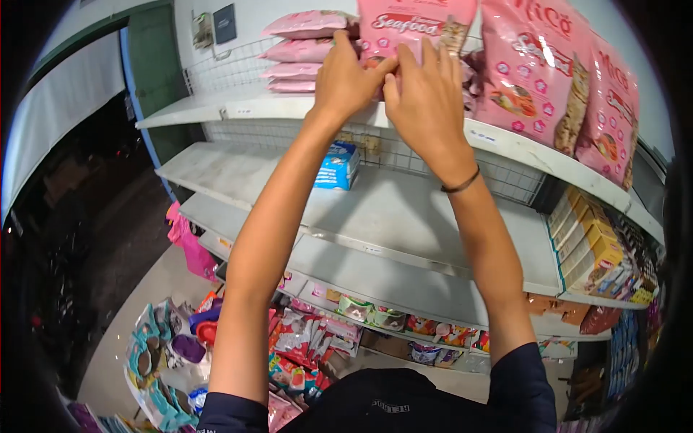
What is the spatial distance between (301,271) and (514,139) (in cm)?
75.1

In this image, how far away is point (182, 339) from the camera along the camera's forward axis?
2.634 feet

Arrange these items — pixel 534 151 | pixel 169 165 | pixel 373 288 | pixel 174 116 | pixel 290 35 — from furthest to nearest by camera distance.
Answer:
pixel 169 165 → pixel 373 288 → pixel 174 116 → pixel 290 35 → pixel 534 151

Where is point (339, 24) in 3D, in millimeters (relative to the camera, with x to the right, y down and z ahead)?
(-5, -334, 289)

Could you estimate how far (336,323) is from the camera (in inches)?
48.13

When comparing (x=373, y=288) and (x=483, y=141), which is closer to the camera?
(x=483, y=141)

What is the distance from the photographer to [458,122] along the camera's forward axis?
7.77 inches

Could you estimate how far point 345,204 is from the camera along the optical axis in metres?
0.593

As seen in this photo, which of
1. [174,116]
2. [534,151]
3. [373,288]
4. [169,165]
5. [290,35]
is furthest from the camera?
[169,165]

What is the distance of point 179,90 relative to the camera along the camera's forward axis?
33.62 inches

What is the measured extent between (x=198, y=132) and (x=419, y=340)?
1.689 meters

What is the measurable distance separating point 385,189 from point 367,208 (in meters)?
0.100

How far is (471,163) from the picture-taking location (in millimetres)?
203

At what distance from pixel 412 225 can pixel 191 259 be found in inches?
78.19

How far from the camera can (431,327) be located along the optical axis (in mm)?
800

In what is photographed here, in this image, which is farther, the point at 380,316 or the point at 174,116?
the point at 380,316

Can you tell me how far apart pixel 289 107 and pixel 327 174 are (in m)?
0.292

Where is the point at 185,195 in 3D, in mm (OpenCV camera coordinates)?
(-1040, -118, 1199)

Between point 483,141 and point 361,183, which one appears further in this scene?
point 361,183

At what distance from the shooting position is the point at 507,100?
193 millimetres

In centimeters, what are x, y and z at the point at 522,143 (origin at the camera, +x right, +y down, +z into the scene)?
(25.5, -9.9, 22.5)

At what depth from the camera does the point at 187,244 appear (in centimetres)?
164.3

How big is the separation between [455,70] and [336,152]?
43.0cm
